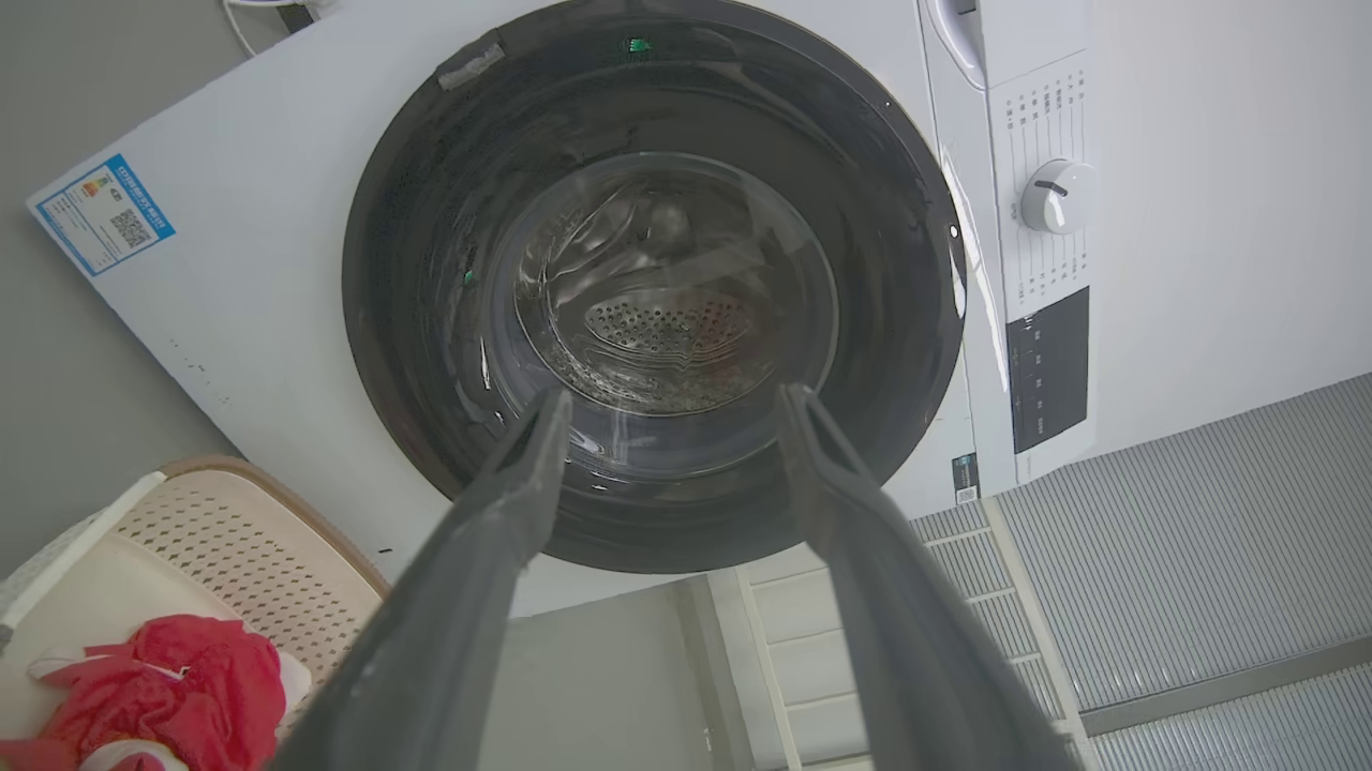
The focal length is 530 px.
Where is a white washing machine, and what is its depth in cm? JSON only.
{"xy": [665, 205], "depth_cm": 44.0}
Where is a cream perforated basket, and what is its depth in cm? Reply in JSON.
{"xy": [207, 544], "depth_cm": 44.7}
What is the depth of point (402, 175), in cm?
36.5
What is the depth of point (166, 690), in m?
0.361
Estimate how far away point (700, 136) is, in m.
0.379
